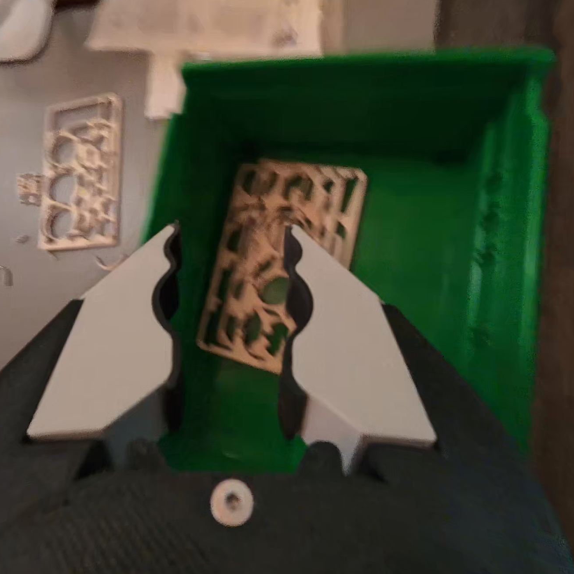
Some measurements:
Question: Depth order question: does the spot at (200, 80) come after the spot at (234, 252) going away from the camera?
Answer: Nope.

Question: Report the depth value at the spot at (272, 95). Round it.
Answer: The depth is 24 cm.

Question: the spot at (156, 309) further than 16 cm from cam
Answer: Nope.

